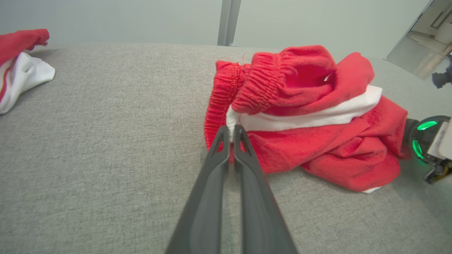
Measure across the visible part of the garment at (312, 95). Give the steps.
Physical span ≈ 8.4 cm
Endpoints: (298, 165), (322, 46)
Span in pixels = √((322 - 298)² + (165 - 46)²) = 121 px
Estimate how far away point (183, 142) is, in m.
0.16
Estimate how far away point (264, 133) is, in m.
0.12
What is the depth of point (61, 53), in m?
0.24
